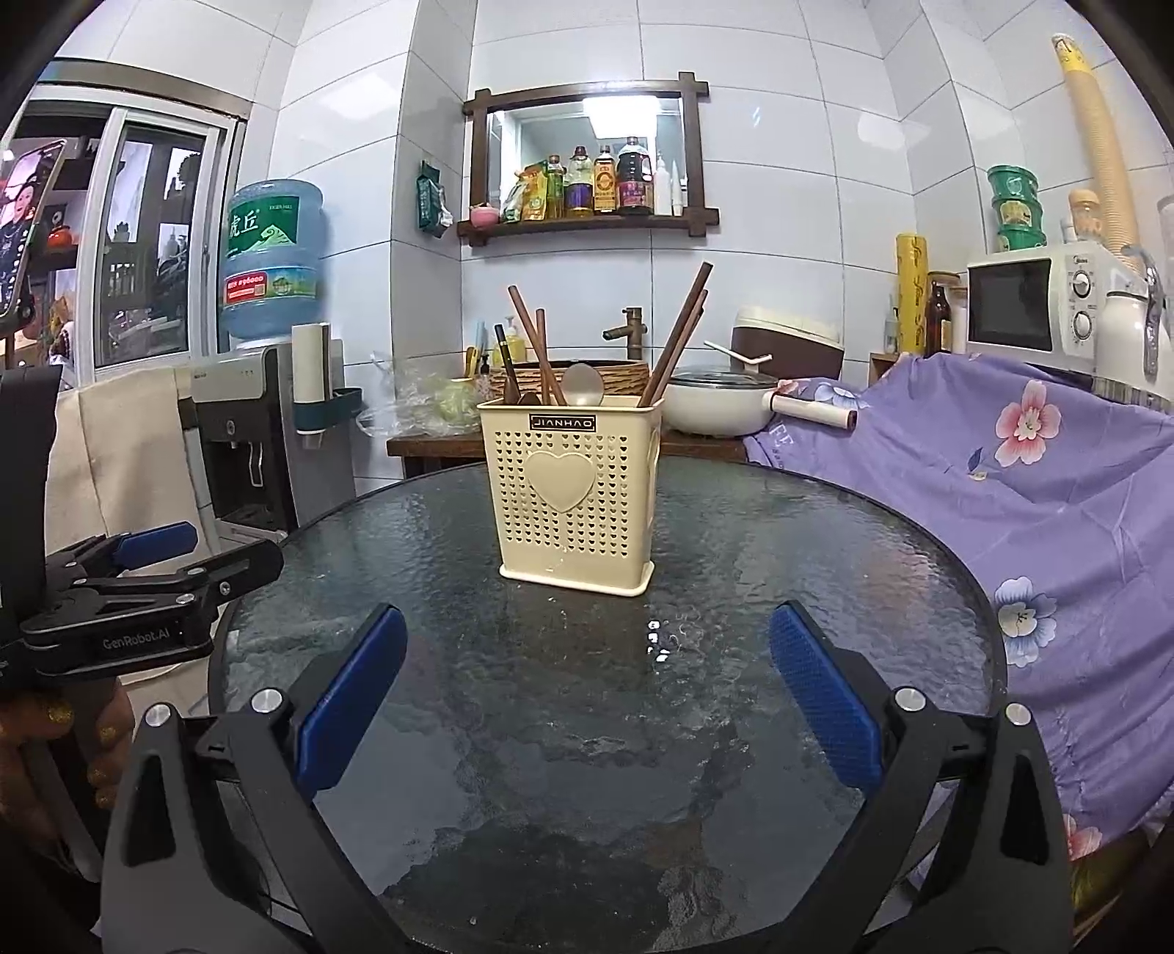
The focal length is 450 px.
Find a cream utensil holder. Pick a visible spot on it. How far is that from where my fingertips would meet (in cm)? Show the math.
Where the fingertips would meet: pixel (590, 598), depth ≈ 12.9 cm
Cream utensil holder: pixel (572, 475), depth ≈ 34.2 cm
Forward = object depth - fingertip depth = 34.2 - 12.9 = 21.3 cm
Right of the fingertips ≈ -1.2 cm
Down from the fingertips ≈ -3.6 cm
Distance = √(forward² + right² + down²) = √(21.3² + (-1.2)² + (-3.6)²) = 21.6 cm
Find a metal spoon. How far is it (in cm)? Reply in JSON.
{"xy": [580, 379], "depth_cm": 36.5}
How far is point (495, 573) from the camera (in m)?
0.402
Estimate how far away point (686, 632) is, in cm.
31.1
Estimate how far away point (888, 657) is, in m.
0.251
